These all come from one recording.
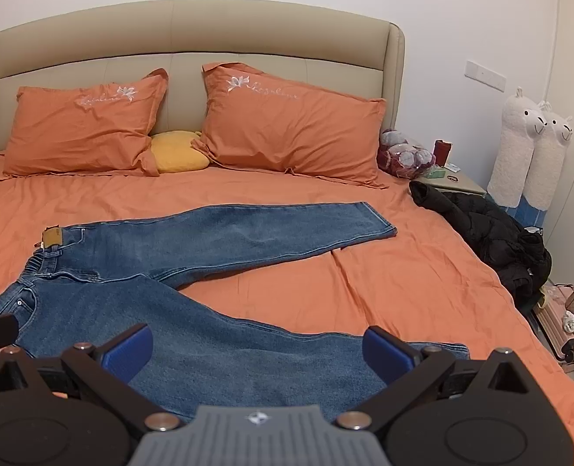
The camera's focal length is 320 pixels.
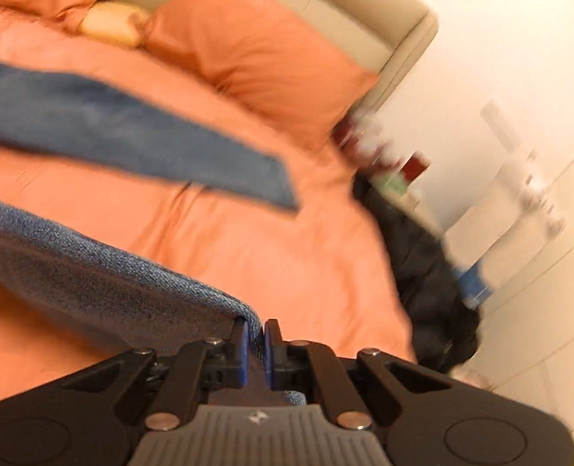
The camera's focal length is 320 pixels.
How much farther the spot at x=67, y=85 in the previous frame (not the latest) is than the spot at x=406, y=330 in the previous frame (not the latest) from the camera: 443 millimetres.
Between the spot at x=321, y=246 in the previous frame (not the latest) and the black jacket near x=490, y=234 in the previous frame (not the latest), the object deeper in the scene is the black jacket near x=490, y=234 in the previous frame (not the latest).
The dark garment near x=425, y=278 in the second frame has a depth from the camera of 1030 millimetres.
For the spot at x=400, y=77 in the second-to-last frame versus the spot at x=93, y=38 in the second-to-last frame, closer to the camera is the spot at x=93, y=38 in the second-to-last frame.
